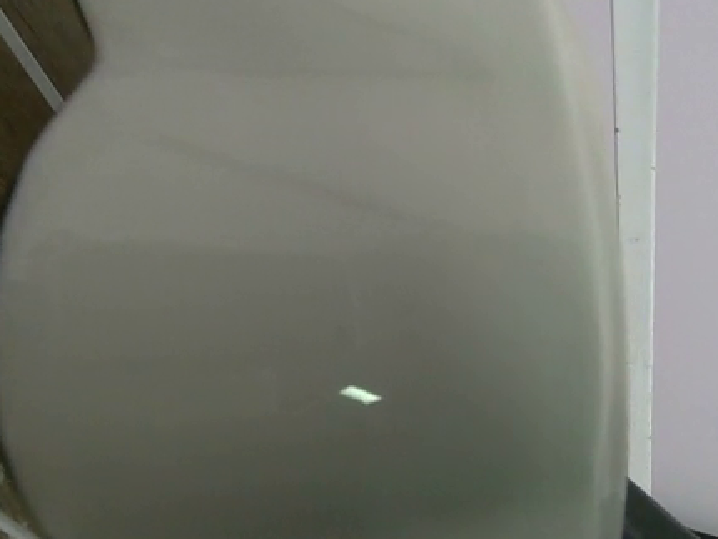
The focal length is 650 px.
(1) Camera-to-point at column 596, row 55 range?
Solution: The point at column 596, row 55 lies at roughly 0.315 meters from the camera.
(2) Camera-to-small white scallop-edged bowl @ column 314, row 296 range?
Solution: The small white scallop-edged bowl @ column 314, row 296 lies at roughly 0.076 meters from the camera.
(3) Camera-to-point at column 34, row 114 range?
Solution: The point at column 34, row 114 lies at roughly 0.144 meters from the camera.
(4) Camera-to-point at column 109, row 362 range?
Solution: The point at column 109, row 362 lies at roughly 0.073 meters from the camera.
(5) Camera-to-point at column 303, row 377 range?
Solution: The point at column 303, row 377 lies at roughly 0.073 meters from the camera.
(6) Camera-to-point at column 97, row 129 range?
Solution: The point at column 97, row 129 lies at roughly 0.080 meters from the camera.
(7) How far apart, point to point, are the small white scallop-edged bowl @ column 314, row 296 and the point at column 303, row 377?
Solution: In the real scene, the small white scallop-edged bowl @ column 314, row 296 and the point at column 303, row 377 are separated by 0.010 meters, point to point.
